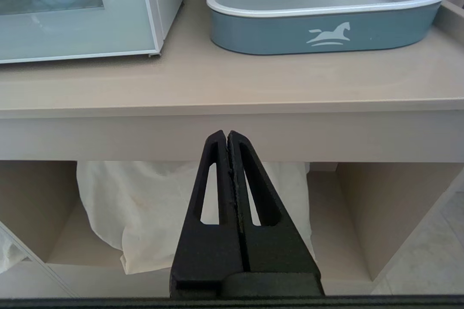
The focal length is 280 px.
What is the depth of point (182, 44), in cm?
45.3
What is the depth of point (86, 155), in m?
0.414
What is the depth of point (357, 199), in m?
0.706
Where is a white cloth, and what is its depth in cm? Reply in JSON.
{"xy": [135, 192], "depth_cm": 61.8}
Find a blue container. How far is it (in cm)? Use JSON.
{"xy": [261, 27], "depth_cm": 37.7}
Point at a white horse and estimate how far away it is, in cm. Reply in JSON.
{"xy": [335, 34], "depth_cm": 37.4}
